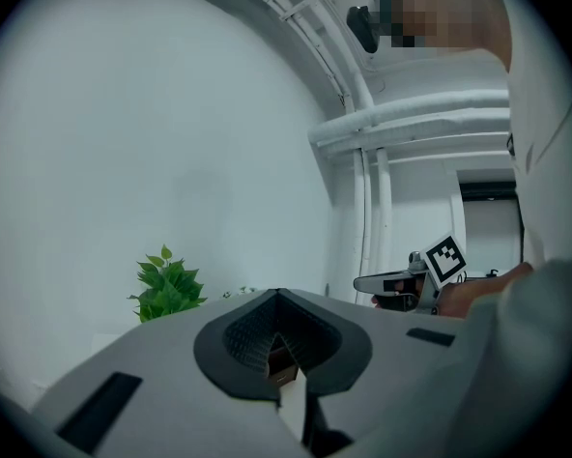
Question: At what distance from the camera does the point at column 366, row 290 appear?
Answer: It's roughly 0.229 meters from the lens.

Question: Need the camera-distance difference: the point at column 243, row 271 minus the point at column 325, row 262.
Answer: My estimate is -0.657 meters.

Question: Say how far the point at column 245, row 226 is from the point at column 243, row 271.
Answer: Close to 0.210 meters.

